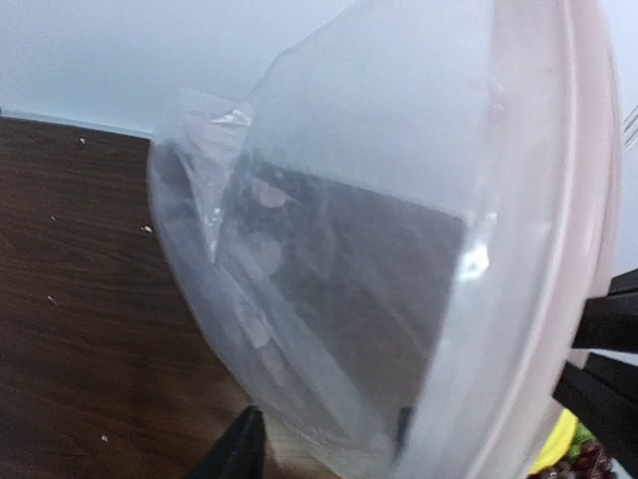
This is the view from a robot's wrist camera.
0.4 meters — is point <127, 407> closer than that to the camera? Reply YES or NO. YES.
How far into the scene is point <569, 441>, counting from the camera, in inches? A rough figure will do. 10
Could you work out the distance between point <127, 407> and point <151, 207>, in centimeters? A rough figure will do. 24
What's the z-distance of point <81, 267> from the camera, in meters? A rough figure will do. 0.30
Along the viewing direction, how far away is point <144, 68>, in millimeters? 392
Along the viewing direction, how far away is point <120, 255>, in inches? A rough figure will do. 13
